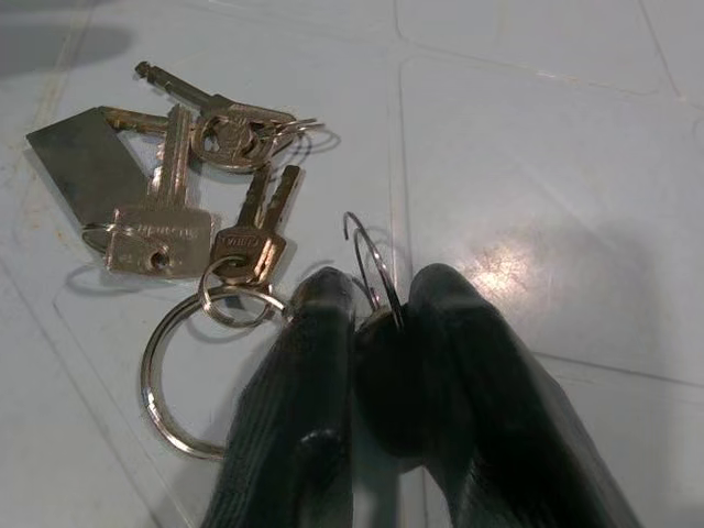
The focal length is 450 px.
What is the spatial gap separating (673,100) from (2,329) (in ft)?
0.726

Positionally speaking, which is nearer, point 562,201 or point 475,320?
point 475,320

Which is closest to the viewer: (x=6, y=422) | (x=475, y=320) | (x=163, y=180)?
(x=475, y=320)

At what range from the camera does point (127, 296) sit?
10.8 centimetres

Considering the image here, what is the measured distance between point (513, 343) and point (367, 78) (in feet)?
0.367

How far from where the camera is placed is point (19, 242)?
0.368ft

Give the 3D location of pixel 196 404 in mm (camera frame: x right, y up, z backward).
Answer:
(-35, -33, -100)

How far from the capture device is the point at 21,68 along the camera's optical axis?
0.136 m

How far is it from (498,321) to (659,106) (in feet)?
0.466

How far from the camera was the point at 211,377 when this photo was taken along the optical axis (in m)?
0.104

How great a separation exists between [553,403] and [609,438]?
0.197ft

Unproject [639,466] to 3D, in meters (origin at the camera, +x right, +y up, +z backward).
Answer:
(0.068, -0.049, -0.104)

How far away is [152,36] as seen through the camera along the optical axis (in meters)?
0.146

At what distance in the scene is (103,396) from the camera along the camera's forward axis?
0.321 feet

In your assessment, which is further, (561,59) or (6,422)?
(561,59)

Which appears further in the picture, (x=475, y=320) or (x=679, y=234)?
(x=679, y=234)

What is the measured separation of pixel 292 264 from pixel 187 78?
7.3 centimetres

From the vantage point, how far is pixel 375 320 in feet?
0.392

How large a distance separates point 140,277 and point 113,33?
0.295 ft

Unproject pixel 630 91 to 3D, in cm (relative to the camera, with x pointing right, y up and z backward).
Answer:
(10.3, 6.1, -16.2)

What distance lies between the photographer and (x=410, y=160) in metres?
0.137

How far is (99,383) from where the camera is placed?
9.9cm

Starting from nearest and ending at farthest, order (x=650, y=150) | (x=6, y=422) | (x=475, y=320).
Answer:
1. (x=475, y=320)
2. (x=6, y=422)
3. (x=650, y=150)
